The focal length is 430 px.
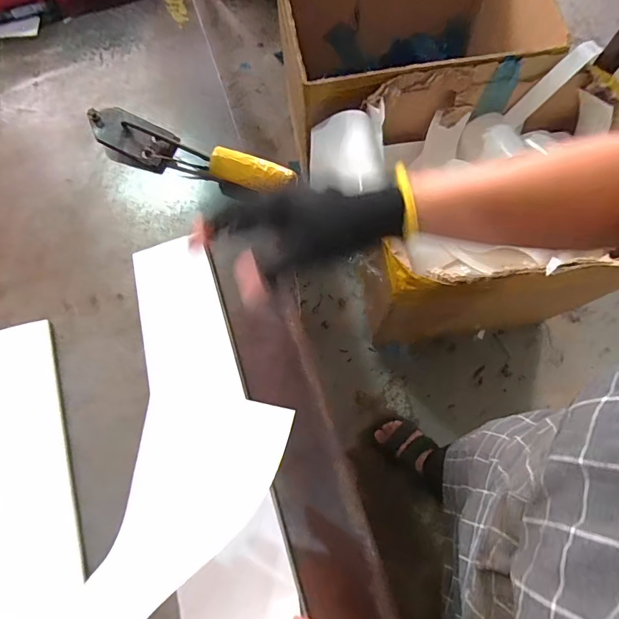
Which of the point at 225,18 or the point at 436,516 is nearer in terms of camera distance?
the point at 436,516

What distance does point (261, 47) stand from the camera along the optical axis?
151.6cm

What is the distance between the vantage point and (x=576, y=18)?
1504mm

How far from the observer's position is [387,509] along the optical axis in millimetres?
1112

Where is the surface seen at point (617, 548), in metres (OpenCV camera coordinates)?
(0.144, 0.112, 0.202)

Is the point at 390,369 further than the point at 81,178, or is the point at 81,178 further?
the point at 390,369

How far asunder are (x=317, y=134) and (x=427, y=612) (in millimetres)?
1126

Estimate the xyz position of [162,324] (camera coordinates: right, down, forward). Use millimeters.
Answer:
(-168, 18, 494)

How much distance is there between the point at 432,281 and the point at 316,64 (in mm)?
893

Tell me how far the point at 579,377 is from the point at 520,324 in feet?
0.689

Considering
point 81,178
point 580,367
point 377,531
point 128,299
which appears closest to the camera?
point 128,299

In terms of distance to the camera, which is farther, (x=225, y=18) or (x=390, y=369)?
(x=225, y=18)

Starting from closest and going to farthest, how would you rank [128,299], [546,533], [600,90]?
[546,533] → [128,299] → [600,90]

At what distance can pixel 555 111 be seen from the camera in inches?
36.38

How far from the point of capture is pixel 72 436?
0.464m

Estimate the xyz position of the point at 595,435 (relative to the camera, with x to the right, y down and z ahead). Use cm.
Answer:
(15.7, 6.9, 23.7)

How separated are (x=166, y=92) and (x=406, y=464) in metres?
1.010

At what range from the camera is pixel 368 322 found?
4.109 feet

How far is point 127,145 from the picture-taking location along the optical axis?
53.5 cm

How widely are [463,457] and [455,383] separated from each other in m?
0.621

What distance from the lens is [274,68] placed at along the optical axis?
1.504m

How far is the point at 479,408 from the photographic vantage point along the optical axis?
46.97 inches

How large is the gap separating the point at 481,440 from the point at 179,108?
59.3 cm
